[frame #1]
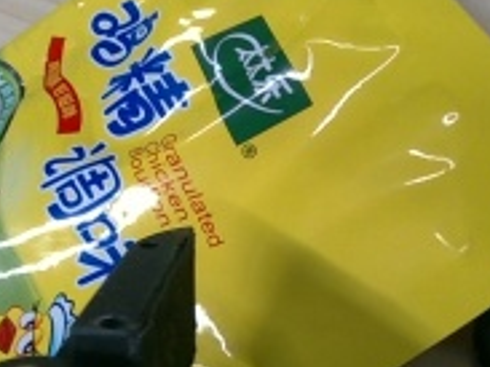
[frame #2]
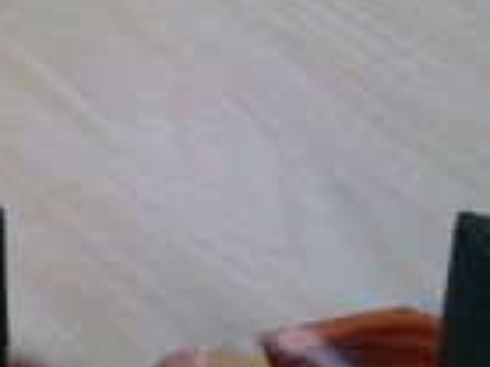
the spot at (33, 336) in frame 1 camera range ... 12.9 cm.
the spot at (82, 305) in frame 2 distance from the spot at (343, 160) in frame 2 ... 8.2 cm.
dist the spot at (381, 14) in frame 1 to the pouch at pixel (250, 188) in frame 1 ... 4.4 cm.
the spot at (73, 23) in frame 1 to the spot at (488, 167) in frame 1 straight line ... 12.5 cm.
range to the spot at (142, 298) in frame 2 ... 20.0 cm.
